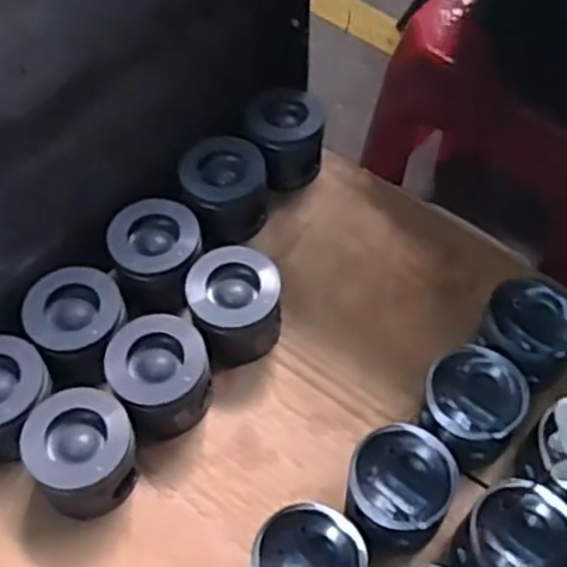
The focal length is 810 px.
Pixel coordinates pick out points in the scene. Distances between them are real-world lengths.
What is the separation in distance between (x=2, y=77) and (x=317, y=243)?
1.217ft

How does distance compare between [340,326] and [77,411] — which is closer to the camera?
[77,411]

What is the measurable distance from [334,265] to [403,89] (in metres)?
0.194

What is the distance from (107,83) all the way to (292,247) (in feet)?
0.873

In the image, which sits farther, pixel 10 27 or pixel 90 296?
pixel 90 296

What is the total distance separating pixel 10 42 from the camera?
553mm

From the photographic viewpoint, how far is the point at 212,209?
2.563ft

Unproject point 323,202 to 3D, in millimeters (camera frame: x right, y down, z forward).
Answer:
(43, -86, 858)

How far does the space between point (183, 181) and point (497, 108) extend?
319 millimetres

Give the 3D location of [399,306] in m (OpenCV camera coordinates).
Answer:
(0.115, 0.023, 0.795)

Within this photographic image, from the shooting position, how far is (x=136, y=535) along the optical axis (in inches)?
26.84

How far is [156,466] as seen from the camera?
71.4 cm

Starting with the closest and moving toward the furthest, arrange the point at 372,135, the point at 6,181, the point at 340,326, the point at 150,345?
the point at 6,181 < the point at 150,345 < the point at 340,326 < the point at 372,135

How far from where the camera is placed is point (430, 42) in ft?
2.484

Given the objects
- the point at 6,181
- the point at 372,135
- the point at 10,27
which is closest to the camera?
the point at 10,27

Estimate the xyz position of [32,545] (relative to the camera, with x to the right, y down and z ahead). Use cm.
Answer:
(-20.5, 21.5, 67.6)

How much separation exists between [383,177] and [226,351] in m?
0.277

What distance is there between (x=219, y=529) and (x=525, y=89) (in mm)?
493

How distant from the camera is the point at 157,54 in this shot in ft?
2.231

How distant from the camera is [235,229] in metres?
0.805

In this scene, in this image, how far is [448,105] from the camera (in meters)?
0.813

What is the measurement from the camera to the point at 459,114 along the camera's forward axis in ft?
2.671
